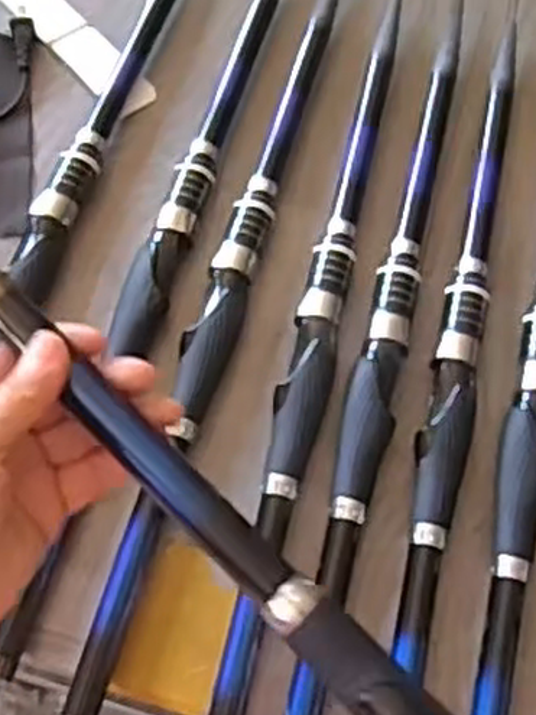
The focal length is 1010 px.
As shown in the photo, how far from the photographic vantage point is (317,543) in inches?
22.64

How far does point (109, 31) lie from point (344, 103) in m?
0.190

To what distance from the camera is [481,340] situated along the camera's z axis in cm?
62.3

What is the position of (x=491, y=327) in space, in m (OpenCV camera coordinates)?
(0.143, -0.020, 0.642)

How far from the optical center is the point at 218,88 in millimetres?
704

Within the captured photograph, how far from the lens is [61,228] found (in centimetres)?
65.9

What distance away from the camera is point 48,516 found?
40.3 centimetres

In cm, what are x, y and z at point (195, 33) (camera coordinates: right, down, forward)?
(-5.5, -24.8, 75.3)

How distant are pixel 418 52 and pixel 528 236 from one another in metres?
0.175

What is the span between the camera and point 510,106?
0.705m

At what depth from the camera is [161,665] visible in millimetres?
563

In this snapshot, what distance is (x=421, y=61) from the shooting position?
28.67 inches

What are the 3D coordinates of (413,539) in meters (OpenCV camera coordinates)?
(0.081, 0.100, 0.573)

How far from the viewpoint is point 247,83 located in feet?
2.438

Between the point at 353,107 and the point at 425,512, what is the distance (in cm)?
30.0
